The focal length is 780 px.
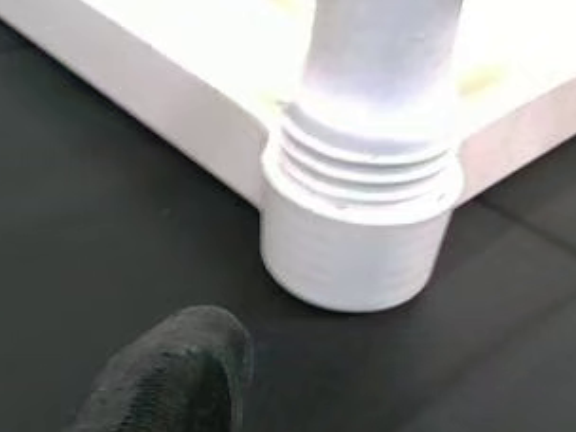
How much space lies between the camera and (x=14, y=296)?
21.5 cm

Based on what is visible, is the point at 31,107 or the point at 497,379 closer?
the point at 497,379

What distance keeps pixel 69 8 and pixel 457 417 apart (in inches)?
7.80

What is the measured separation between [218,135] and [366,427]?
10.6 cm

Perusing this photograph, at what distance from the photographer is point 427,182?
0.20 metres

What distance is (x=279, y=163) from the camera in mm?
210

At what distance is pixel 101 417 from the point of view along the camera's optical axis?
0.237 feet

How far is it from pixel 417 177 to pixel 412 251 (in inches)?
0.88

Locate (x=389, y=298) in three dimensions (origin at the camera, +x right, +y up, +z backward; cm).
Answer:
(2.9, -2.3, -21.6)

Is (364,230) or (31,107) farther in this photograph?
(31,107)

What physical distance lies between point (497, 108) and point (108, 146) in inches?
5.24

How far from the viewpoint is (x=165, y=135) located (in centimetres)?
26.9

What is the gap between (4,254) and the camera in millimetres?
228

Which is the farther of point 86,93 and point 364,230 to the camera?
point 86,93

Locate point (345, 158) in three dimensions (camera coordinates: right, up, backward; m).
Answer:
(0.015, 0.014, -0.193)

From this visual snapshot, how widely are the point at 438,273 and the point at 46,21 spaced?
0.579 feet

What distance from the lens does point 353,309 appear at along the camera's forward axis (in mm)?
217

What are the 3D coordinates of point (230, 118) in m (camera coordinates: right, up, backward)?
(-0.017, 0.030, -0.243)

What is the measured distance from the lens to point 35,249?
0.23m

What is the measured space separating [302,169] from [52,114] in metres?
0.12

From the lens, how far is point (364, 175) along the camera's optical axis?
0.635ft
